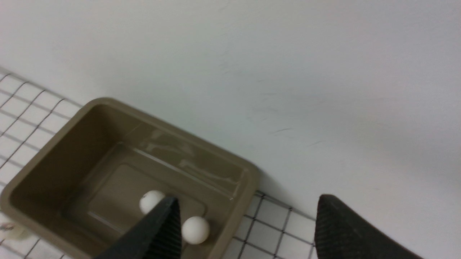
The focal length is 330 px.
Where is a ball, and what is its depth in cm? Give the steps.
Position in the image: (196, 226)
Endpoints: (195, 216), (195, 244)
Size in pixels = 244 - 216 = 28 px
Real size: about 3.6 cm
Depth = focal length * real size / size in pixels = 330 * 3.6 / 28 = 42.4 cm
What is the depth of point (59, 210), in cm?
47.6
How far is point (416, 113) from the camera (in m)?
0.279
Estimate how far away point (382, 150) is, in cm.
33.8
